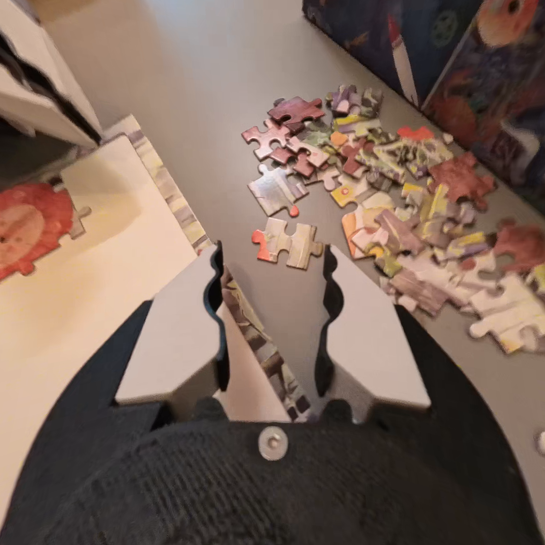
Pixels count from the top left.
which nearer the point at x=530, y=123 or the point at x=184, y=157 ... the point at x=530, y=123
the point at x=273, y=98 depth estimate ... 20.5 centimetres
the point at x=400, y=377/the point at x=439, y=279 closer to camera ... the point at x=400, y=377
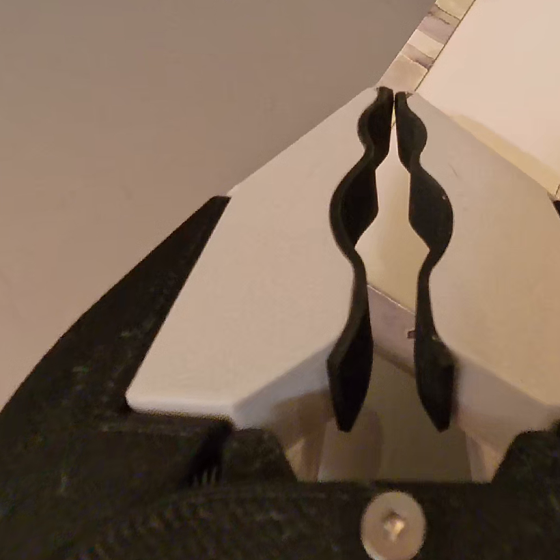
which nearer the point at x=405, y=542 or the point at x=375, y=231 ... the point at x=405, y=542
the point at x=496, y=161 depth estimate ... 10.0 centimetres
the point at x=373, y=102/the point at x=326, y=374 closer to camera ... the point at x=326, y=374
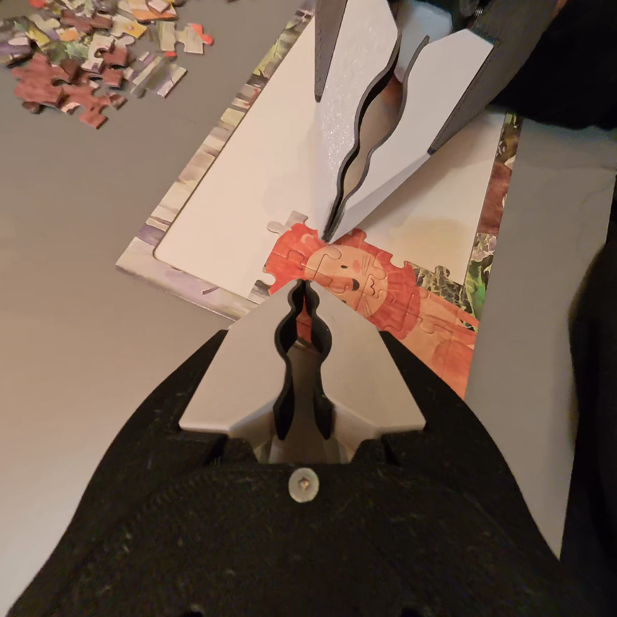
which nearer the point at x=515, y=302 or the point at x=507, y=79 ... the point at x=507, y=79
the point at x=348, y=214 depth estimate ... 13.9 centimetres
the point at x=141, y=368/the point at x=179, y=210 closer to camera ... the point at x=141, y=368
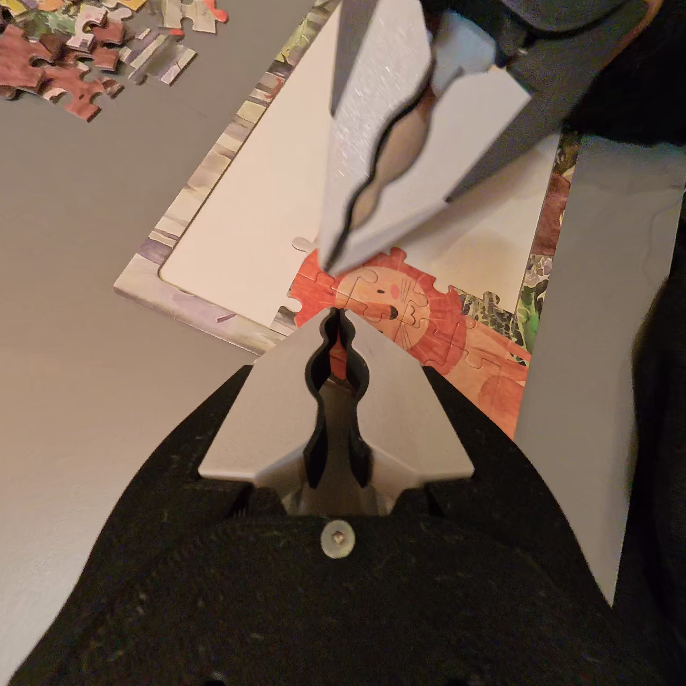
which nearer the point at x=255, y=582 or the point at x=421, y=113 ... the point at x=255, y=582
the point at x=267, y=201 depth estimate ... 16.4 centimetres
the point at x=332, y=387/the point at x=271, y=430 closer to camera ... the point at x=271, y=430
